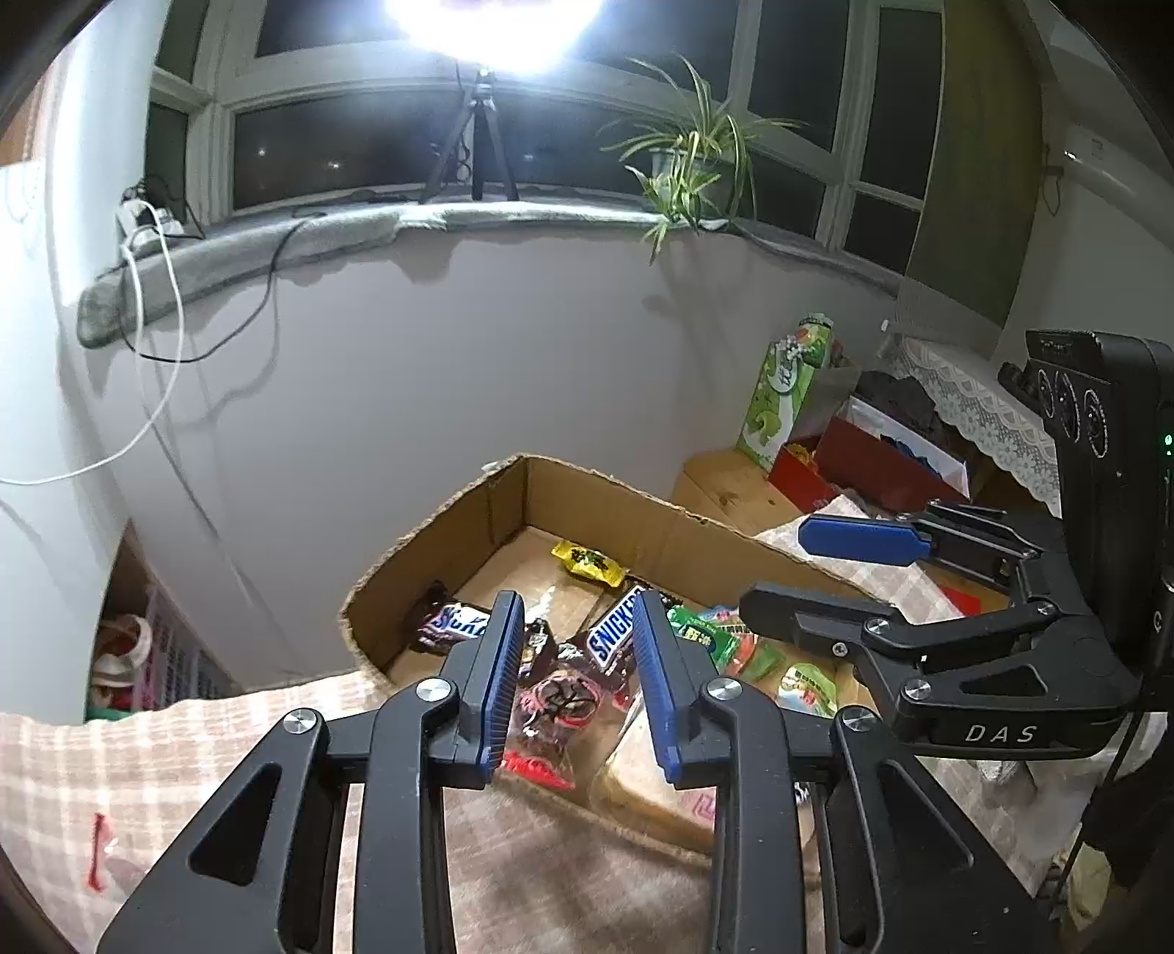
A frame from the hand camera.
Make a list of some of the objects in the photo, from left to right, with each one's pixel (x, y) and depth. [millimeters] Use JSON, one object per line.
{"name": "black tripod light", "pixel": [488, 108], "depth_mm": 404}
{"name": "cardboard box", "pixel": [500, 531], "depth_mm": 292}
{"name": "red plastic wrapper", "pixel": [560, 696], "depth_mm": 185}
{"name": "yellow candy packet", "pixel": [583, 563], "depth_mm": 277}
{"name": "green potted plant", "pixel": [702, 168], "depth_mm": 458}
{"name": "green snack packet", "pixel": [721, 646], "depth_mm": 228}
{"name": "green carton", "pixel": [783, 384], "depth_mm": 763}
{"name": "red box", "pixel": [799, 482], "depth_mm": 759}
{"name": "green snack packet", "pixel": [803, 687], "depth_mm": 204}
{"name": "red box", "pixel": [846, 455], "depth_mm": 681}

